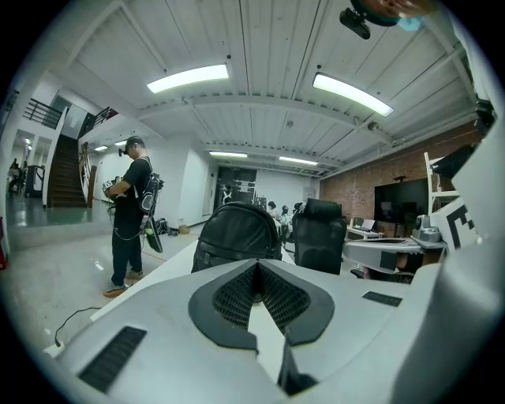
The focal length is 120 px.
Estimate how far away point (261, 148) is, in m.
3.664
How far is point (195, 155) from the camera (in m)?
3.303
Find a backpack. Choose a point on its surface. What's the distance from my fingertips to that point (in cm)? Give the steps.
Where the fingertips would meet: pixel (263, 256), depth ≈ 11.0 cm
Backpack: pixel (236, 236), depth ≈ 35.4 cm
Ahead = object depth − fingertip depth = 35.4 − 11.0 = 24.4 cm
Right of the fingertips ≈ -6.7 cm
Down from the fingertips ≈ 5.3 cm
Straight-line distance = √(ahead² + right² + down²) = √(24.4² + (-6.7)² + 5.3²) = 25.9 cm
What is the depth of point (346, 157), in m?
3.184
